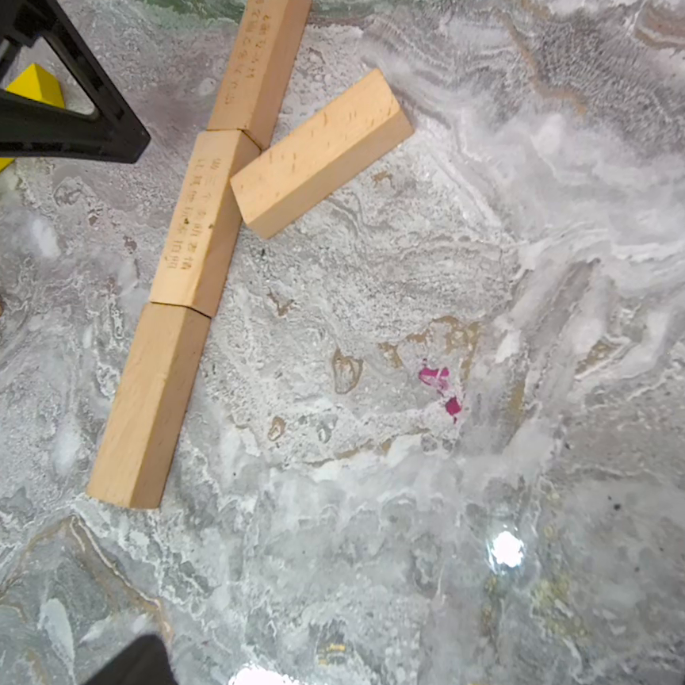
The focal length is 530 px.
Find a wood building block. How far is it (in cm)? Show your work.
Pixel: (259, 70)
Edge pixels: (233, 47), (292, 66)
Span in pixels = sqrt((292 - 233)**2 + (66 - 47)**2) = 62 px
Real span ~ 2.8 cm
Depth = focal length * real span / span in pixels = 530 * 2.8 / 62 = 23.9 cm
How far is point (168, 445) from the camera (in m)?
0.214
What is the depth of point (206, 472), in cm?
21.0
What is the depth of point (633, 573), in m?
0.151
